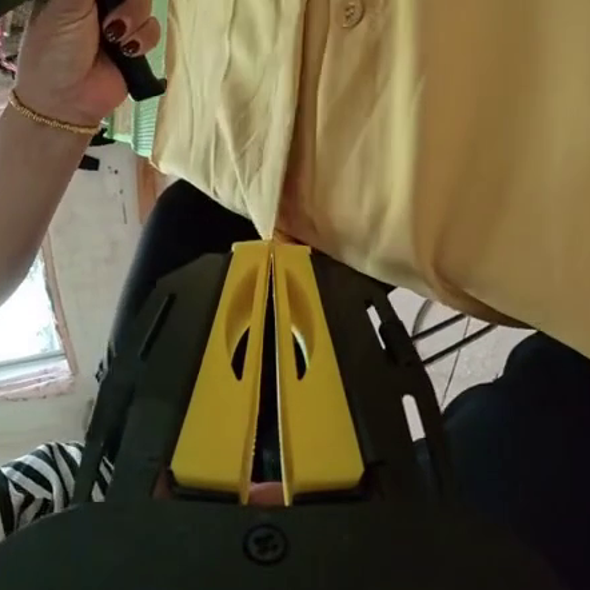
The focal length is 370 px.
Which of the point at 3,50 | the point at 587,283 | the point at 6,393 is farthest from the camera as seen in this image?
the point at 6,393

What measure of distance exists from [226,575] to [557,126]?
135 millimetres

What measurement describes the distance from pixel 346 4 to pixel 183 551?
0.202 meters

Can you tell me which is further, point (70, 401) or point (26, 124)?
point (70, 401)

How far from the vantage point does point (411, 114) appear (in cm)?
12.1

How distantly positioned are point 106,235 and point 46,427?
217.1 cm

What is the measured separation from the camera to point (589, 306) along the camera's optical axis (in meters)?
0.095

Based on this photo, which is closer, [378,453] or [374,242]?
[378,453]

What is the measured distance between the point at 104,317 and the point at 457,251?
386.4 cm

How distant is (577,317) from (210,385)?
10.8 cm

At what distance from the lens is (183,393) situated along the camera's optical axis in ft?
0.237

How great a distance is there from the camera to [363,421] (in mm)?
72

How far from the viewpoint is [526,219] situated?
4.27 inches

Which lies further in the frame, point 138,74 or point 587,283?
point 138,74

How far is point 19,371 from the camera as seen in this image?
3.163 meters

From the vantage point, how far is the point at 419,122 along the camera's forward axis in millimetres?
120

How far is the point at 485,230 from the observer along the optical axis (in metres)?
0.121

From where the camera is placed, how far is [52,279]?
3.101 meters

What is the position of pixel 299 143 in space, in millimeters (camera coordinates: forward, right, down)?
(189, 3, -80)

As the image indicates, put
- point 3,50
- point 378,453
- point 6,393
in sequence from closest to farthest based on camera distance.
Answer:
1. point 378,453
2. point 3,50
3. point 6,393

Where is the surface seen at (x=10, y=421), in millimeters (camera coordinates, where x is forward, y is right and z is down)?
(3075, -2886, 1380)

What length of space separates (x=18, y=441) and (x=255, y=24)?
449.3 cm

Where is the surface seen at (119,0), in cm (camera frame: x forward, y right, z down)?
(14.9, -9.4, -15.8)
